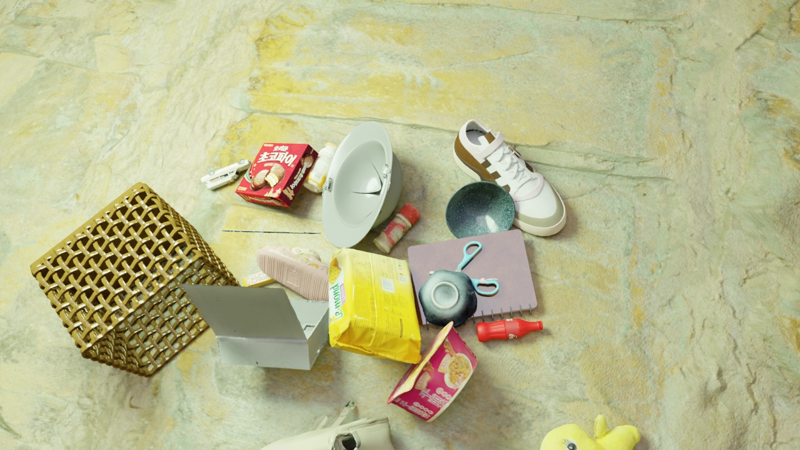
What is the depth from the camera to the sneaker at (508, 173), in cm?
114.0
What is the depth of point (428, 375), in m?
0.942
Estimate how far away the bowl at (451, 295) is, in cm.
105.1
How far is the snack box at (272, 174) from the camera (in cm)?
122.3
